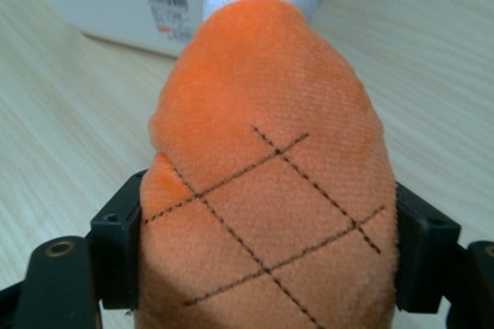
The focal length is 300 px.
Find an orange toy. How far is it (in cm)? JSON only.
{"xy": [268, 229], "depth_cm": 6.5}
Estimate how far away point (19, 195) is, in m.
0.189
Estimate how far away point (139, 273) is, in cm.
7.3
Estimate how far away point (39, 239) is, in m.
0.177
